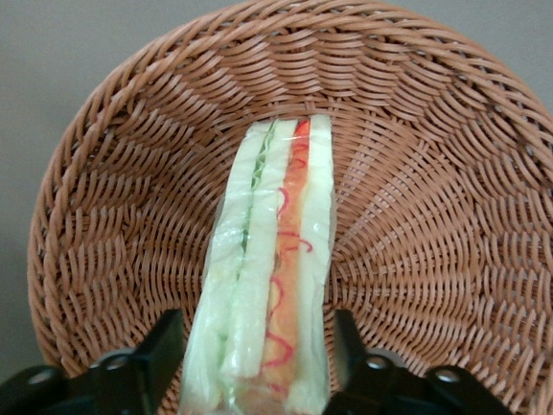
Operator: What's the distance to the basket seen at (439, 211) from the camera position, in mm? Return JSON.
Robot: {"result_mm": 220}
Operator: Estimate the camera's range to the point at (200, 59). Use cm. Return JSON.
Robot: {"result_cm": 18.0}
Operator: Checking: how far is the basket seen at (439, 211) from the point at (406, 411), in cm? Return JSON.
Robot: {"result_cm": 14.5}
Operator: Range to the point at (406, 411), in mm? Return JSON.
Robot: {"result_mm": 101}
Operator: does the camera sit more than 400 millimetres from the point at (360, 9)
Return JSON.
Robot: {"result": false}
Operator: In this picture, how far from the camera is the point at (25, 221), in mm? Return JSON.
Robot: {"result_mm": 253}
